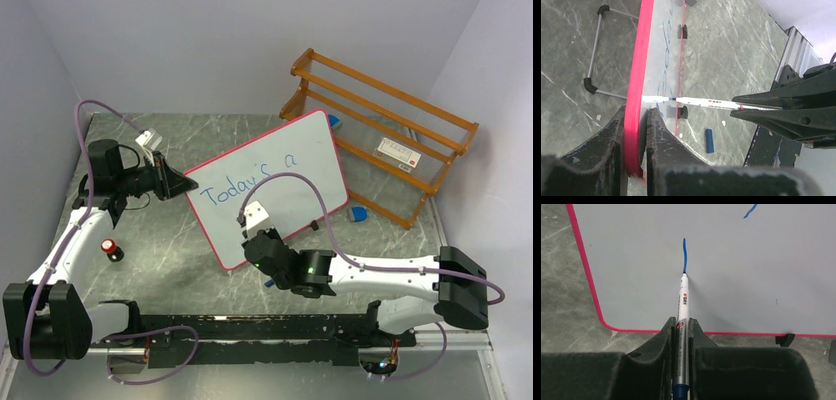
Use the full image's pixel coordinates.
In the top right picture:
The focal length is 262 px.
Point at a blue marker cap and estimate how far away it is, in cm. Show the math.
Position in the image: (709, 140)
Endpoints: (708, 128), (710, 152)
Span in the image = sqrt((710 - 708)^2 + (152 - 128)^2) = 24 px
Physical span: about 4.1 cm
Depth = focal length * physical span / span in the image = 262 * 4.1 / 24 = 44.8 cm
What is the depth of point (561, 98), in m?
0.350
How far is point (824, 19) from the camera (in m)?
0.732
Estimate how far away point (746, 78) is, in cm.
57.6
